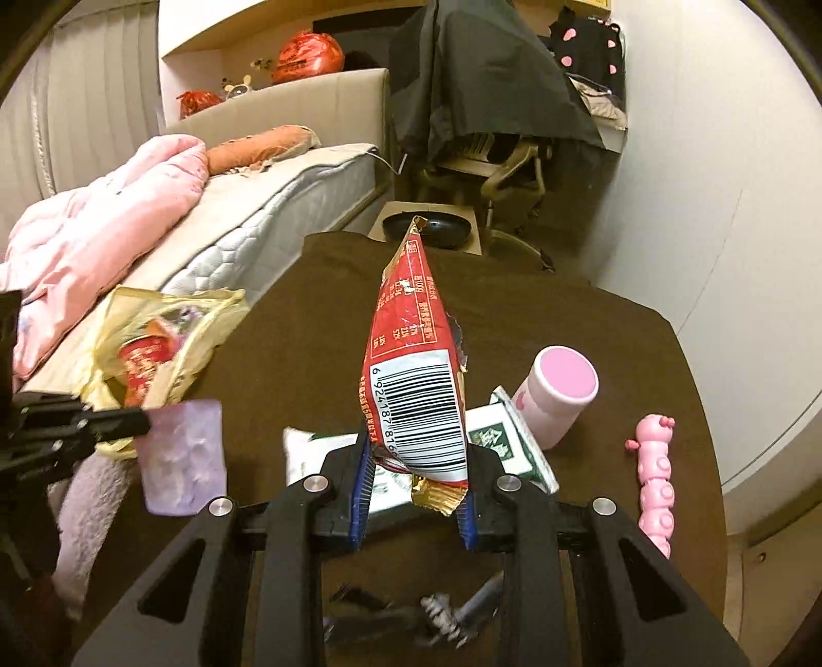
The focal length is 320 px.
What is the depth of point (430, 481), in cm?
8.3
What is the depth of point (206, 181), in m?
0.85
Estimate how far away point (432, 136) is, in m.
0.82
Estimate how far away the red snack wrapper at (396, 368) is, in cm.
8.8
